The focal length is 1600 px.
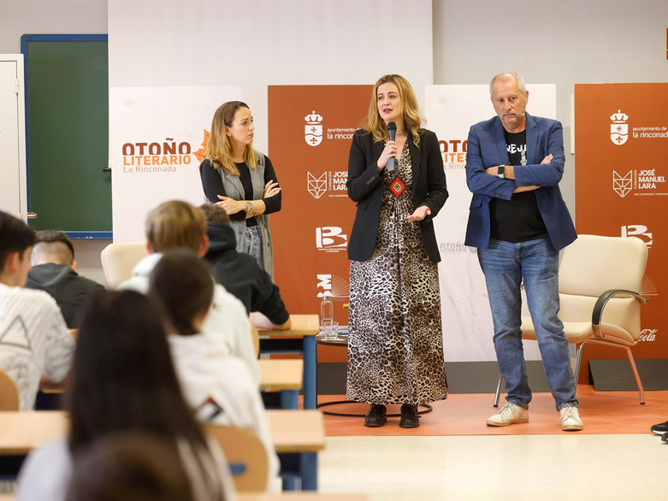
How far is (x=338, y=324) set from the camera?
40.7ft

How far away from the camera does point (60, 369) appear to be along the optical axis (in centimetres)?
496

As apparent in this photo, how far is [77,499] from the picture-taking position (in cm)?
157

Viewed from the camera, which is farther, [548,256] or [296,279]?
[296,279]

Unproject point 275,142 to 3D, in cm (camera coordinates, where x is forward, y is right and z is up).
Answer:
(1275, -47, 87)

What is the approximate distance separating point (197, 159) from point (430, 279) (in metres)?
3.87

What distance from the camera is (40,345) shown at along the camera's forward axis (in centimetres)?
481

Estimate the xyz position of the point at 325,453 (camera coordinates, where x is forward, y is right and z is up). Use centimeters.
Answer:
(842, -5, -107)

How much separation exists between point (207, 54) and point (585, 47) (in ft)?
10.9

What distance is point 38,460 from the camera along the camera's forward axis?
2.19 metres

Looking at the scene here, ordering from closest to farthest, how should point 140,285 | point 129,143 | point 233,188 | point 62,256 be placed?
point 140,285 < point 62,256 < point 233,188 < point 129,143

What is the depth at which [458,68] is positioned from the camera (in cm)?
1394

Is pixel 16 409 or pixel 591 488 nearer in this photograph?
pixel 16 409

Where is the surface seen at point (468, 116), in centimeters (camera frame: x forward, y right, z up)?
(1262, 106, 106)

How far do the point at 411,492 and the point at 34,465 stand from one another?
507 centimetres

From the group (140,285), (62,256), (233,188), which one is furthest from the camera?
(233,188)

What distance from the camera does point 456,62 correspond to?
13951 mm

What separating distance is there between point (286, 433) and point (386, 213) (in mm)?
5469

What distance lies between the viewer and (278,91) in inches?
499

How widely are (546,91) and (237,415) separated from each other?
9.60 metres

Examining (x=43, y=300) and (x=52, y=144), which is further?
(x=52, y=144)

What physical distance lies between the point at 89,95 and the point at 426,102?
2927 millimetres

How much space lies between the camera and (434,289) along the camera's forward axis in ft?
30.4
